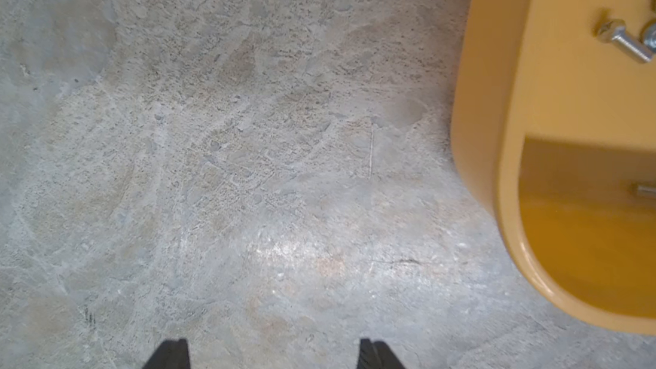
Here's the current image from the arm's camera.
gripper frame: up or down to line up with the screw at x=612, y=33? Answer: Up
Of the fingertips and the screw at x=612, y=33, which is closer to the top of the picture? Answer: The screw at x=612, y=33
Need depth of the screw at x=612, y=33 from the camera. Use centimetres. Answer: About 15.8 centimeters
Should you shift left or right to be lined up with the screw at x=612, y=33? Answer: Right
